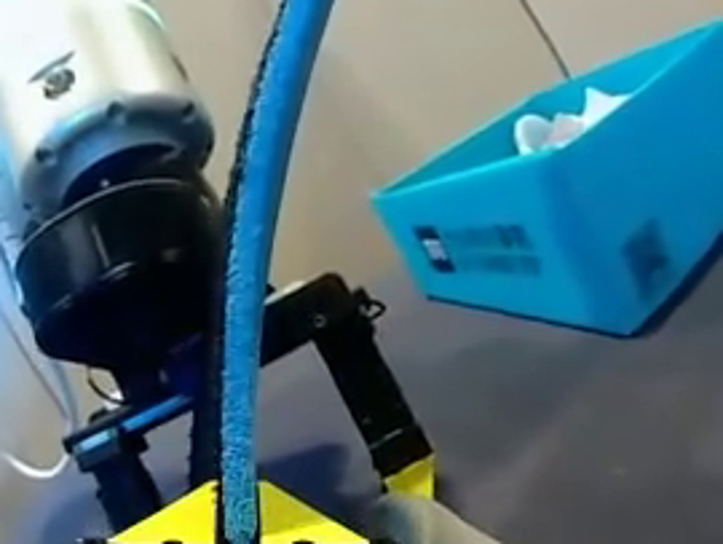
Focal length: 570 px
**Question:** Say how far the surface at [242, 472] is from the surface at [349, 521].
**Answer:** approximately 29.0 centimeters

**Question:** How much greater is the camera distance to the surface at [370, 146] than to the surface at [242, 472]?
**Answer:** approximately 186.0 centimeters

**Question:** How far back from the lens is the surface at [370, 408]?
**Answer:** approximately 20.4 centimeters

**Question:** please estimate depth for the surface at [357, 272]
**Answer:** approximately 194.0 centimeters

